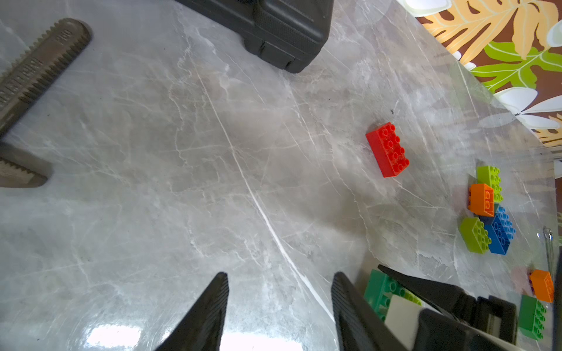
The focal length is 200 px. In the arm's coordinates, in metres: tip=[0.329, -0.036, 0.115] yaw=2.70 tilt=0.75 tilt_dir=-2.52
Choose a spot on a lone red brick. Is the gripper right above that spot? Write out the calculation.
Lone red brick: pixel (388, 149)
Spot straight below the gripper: (235, 248)
Offset right in the image ~ 0.194 m
Offset up in the image ~ 0.107 m
Image right, in the arm's axes = (cos(yaw), sin(yaw)) = (cos(2.70), sin(2.70)) = (-0.904, 0.427)
Image up, in the arm's axes = (-sin(yaw), cos(yaw)) = (-0.427, -0.904)
Move = offset right * image right + offset up * image up = 0.194 * (-0.904, 0.427) + 0.107 * (-0.427, -0.904) = (-0.221, -0.014) m
New position = tip + move = (0.329, -0.036) + (-0.221, -0.014) = (0.108, -0.050) m
Length of the move = sqrt((-0.221)**2 + (-0.014)**2) = 0.221 m
Lined up (within 0.02 m)? 0.221 >= 0.02, so no
